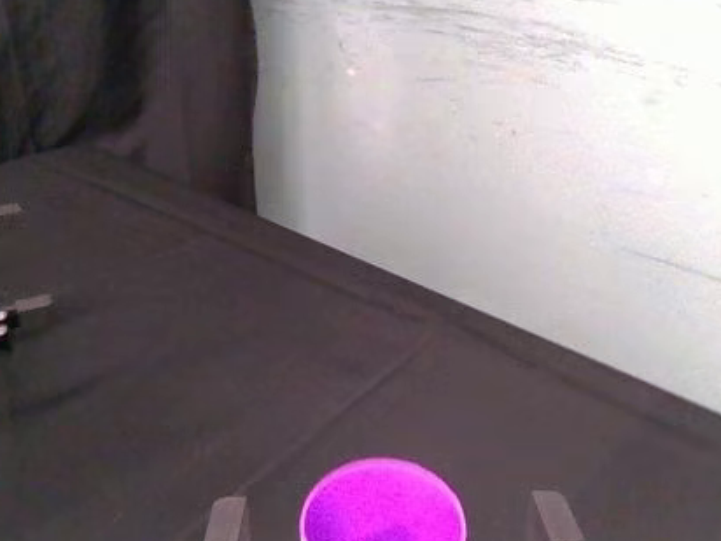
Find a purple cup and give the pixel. (385, 533)
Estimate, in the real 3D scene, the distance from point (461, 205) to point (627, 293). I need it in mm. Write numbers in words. Two hundred twenty-four millimetres.
